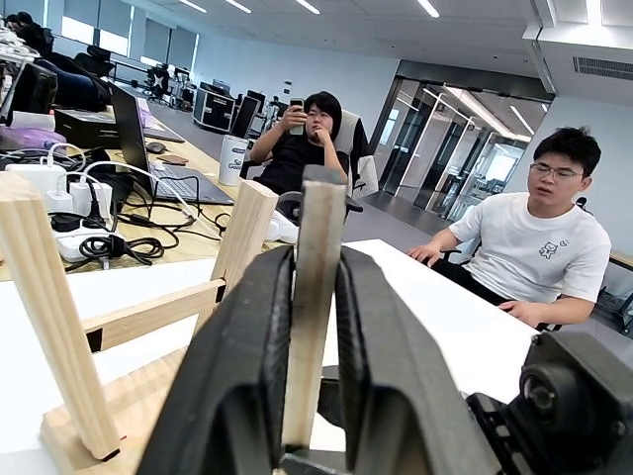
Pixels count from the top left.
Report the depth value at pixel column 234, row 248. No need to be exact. 278 millimetres.
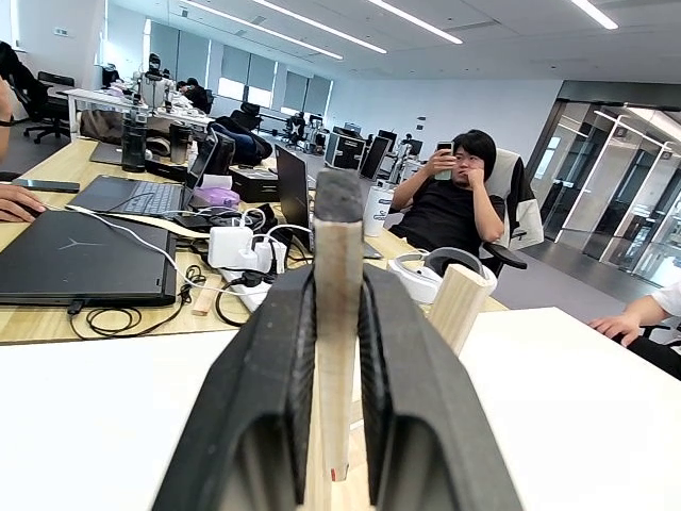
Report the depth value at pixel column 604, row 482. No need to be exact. 408 millimetres.
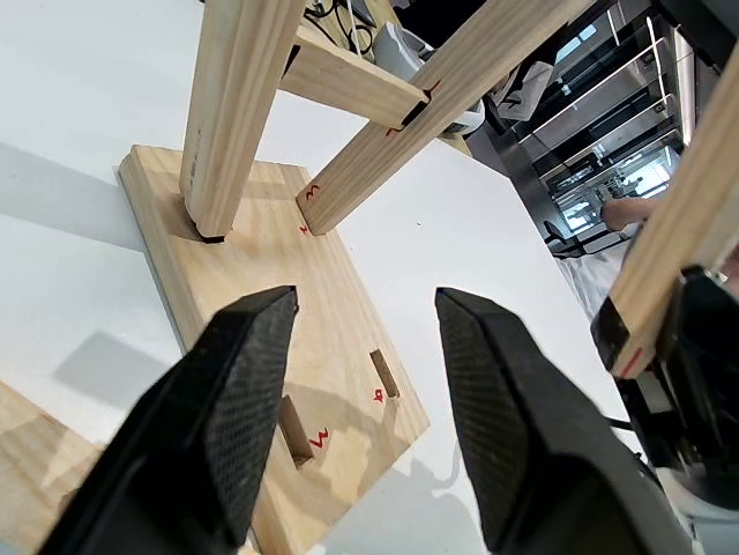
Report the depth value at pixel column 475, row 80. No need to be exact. 207 millimetres.
